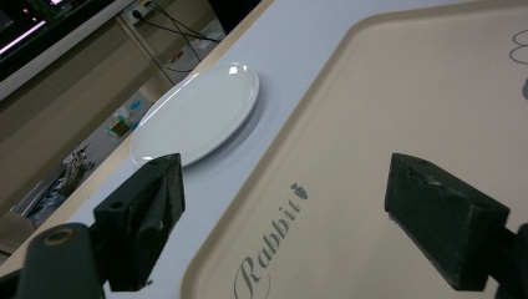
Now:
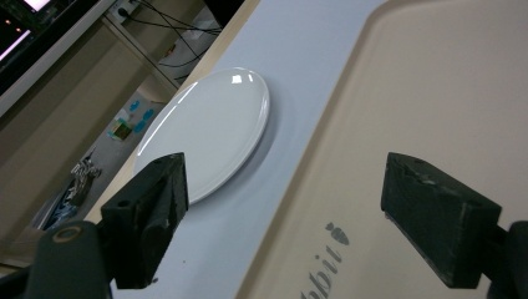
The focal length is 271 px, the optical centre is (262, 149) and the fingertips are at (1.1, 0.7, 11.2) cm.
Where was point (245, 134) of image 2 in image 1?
[233, 116]
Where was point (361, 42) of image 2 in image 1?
[341, 49]
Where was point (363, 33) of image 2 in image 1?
[343, 41]
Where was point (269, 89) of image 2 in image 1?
[260, 80]
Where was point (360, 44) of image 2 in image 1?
[340, 50]
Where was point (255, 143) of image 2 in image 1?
[241, 123]
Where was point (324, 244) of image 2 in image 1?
[287, 199]
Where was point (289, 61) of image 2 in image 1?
[281, 60]
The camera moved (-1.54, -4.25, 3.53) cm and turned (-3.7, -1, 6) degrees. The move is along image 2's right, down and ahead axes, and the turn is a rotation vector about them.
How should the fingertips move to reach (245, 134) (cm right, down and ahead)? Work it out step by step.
Match in image 1: (233, 116)
Lens distortion: small
With the camera's turn undone = (233, 116) rotated by (3.7, 1, -6) degrees = (233, 101)
Shift in y = 101 - 134 = -33 px
Pixels from centre = 101 - 149 = -48 px
Depth = (focal length · move down - pixels from centre · move ahead) / shift = (271 · (-4.25) - (-48) · 3.53) / (-33) = (-1151.75 - (-169.44)) / (-33) = -982.31 / (-33) = 29.8 cm
Right of the camera = (x - centre x) · depth / focal length = (245 - 262) · 29.8 / 271 = -1.9 cm
Down from the camera = (y - centre y) · depth / focal length = (134 - 149) · 29.8 / 271 = -1.6 cm
From the fingertips = (right, down, depth) - fingertips = (-1.9, -1.6, 29.8) - (1.1, 0.7, 11.2) = (-3.0, -2.3, 18.6) cm
Between the fingers? no
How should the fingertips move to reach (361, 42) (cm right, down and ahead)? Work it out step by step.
Match in image 1: (341, 49)
Lens distortion: small
With the camera's turn undone = (341, 49) rotated by (3.7, 1, -6) degrees = (336, 20)
Shift in x = 336 - 361 = -25 px
Pixels from centre = 336 - 262 = 74 px
Depth = (focal length · move right - pixels from centre · move ahead) / shift = (271 · (-1.54) - 74 · 3.53) / (-25) = (-417.34 - 261.22) / (-25) = -678.56 / (-25) = 27.1 cm
Right of the camera = (x - centre x) · depth / focal length = (361 - 262) · 27.1 / 271 = 9.9 cm
Down from the camera = (y - centre y) · depth / focal length = (42 - 149) · 27.1 / 271 = -10.7 cm
From the fingertips = (right, down, depth) - fingertips = (9.9, -10.7, 27.1) - (1.1, 0.7, 11.2) = (8.8, -11.4, 15.9) cm
Between the fingers? no
